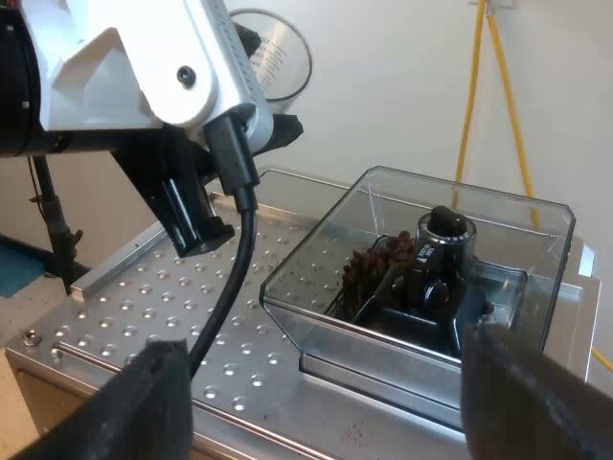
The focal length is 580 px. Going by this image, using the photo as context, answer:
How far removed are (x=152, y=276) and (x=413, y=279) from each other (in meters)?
0.187

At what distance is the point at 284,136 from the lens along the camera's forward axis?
310 mm

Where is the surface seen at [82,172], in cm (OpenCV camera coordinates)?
(-67.8, -19.8, 172.0)

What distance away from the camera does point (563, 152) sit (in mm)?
1028

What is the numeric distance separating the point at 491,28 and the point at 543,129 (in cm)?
19.7

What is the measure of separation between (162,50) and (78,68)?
5.0cm

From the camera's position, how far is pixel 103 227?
1.802m

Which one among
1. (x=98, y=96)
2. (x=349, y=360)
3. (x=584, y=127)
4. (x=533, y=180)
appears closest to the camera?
(x=98, y=96)

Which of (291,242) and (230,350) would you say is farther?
(291,242)

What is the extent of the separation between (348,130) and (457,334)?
930 millimetres

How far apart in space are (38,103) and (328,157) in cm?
106.0

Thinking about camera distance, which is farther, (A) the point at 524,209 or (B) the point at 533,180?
(B) the point at 533,180

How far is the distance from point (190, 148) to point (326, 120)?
0.988m

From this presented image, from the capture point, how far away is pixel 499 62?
3.249 feet

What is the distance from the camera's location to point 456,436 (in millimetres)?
291

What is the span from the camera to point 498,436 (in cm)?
10.1

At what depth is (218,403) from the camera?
310mm

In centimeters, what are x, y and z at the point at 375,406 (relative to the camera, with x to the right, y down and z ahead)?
(3.2, 8.7, 30.8)

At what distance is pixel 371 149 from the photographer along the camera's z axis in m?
1.197

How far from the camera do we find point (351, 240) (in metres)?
0.396

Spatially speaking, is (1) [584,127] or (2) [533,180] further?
(2) [533,180]

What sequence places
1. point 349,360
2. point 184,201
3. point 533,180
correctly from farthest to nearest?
1. point 533,180
2. point 349,360
3. point 184,201

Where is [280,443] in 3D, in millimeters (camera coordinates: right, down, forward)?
(-17, 99, 288)
